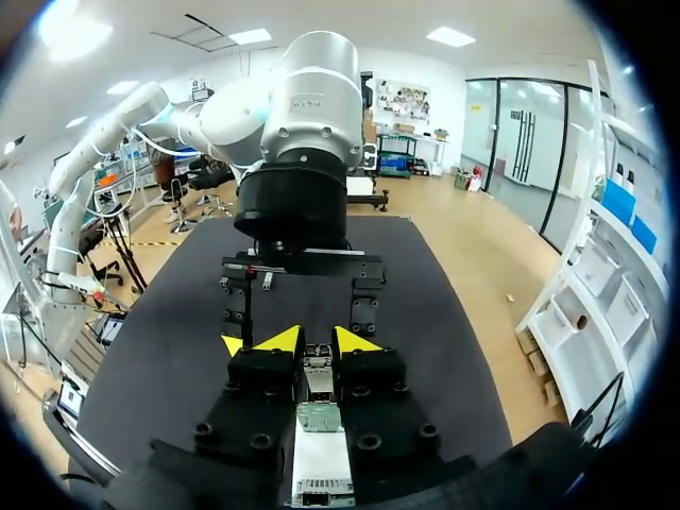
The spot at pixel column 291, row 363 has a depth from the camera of 0.075 m.
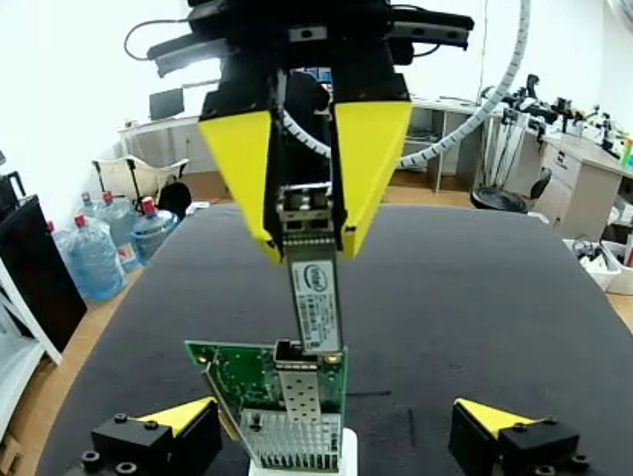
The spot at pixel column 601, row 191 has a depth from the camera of 1.299 m.
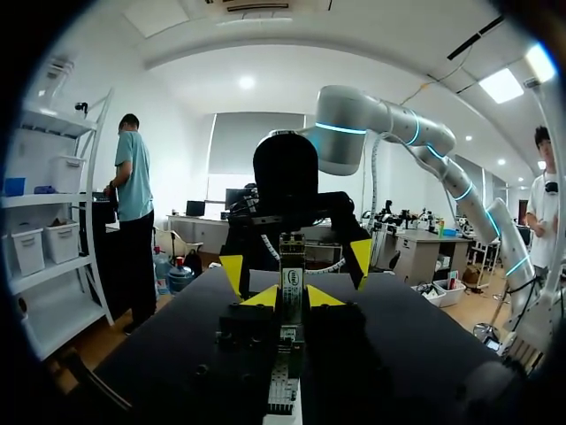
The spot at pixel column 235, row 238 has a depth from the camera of 0.166 m.
